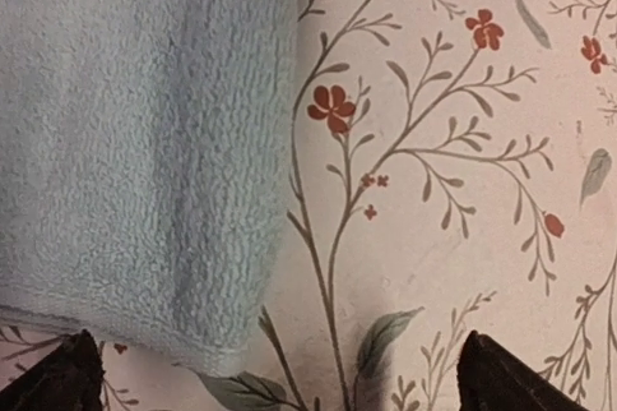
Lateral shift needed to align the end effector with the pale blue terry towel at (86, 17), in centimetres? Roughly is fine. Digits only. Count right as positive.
-7
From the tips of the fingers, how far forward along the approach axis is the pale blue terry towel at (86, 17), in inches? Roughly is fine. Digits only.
3
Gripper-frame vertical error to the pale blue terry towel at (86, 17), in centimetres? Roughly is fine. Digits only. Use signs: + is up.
7
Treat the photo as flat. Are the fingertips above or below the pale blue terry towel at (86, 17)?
below
